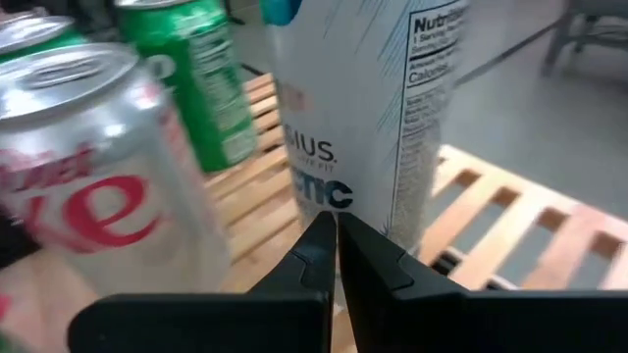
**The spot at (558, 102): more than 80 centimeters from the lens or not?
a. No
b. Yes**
b

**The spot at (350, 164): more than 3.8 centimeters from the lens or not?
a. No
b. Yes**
b

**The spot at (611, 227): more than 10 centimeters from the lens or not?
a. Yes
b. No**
a

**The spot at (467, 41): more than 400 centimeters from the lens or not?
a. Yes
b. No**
b

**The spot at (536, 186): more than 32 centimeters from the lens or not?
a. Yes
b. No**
b

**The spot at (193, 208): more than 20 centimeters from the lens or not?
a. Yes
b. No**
b

